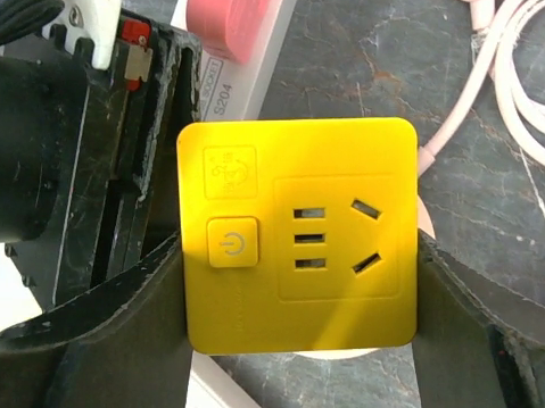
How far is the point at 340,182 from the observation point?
0.120 m

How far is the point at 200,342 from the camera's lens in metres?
0.126

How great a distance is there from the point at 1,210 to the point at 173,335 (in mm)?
64

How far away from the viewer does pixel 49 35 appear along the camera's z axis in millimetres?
144

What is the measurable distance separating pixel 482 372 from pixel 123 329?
0.195 feet

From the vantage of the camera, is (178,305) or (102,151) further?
(102,151)

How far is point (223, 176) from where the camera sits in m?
0.121

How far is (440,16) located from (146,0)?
159mm

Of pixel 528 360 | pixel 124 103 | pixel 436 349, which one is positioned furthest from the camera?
pixel 124 103

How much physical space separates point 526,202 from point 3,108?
233 millimetres

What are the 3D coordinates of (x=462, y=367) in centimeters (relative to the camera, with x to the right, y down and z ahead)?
(3.5, 3.0, 8.9)

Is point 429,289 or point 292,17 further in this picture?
point 292,17

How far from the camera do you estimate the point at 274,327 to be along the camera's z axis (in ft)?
0.409

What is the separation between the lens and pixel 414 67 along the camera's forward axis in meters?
0.250

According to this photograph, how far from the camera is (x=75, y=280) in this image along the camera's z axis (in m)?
0.149

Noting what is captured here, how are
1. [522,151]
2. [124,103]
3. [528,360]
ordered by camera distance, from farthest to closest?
1. [522,151]
2. [124,103]
3. [528,360]

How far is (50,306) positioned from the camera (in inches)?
6.00

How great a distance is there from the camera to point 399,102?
252 millimetres

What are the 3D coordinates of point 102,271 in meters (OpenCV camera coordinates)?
(-0.051, 0.020, 0.154)

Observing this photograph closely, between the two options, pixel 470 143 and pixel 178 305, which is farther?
pixel 470 143

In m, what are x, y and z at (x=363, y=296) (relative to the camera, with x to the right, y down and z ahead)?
(0.023, 0.023, 0.123)

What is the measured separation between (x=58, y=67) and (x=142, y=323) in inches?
3.31

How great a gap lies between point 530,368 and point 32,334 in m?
0.070
